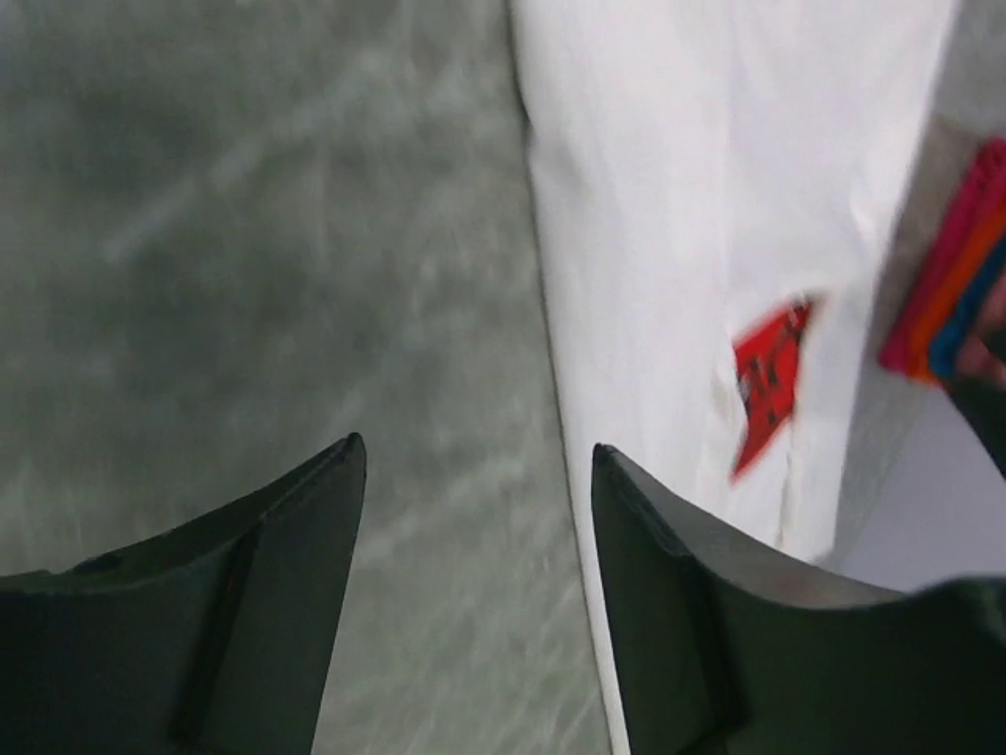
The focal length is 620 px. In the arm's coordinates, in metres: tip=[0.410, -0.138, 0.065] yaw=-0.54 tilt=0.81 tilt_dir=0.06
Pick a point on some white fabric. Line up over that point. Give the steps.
White fabric: pixel (725, 145)
Where the gripper would land: (362, 376)
Gap right in the image ≈ 0.163 m
Gap up in the image ≈ 0.059 m
Image right, in the arm's axes = (cos(yaw), sin(yaw)) = (cos(-0.54), sin(-0.54)) = (0.858, -0.514)
Image up, in the arm's axes = (-sin(yaw), cos(yaw)) = (0.514, 0.858)
Move = gap right · image right + gap up · image up = 0.163 · (0.858, -0.514) + 0.059 · (0.514, 0.858) = (0.170, -0.033) m
New position = tip + move = (0.410, -0.138) + (0.170, -0.033) = (0.580, -0.171) m
Distance to move = √(0.170² + (-0.033)²) = 0.173 m
Lined up before the move (within 0.02 m)? 0.173 ≥ 0.02, so no
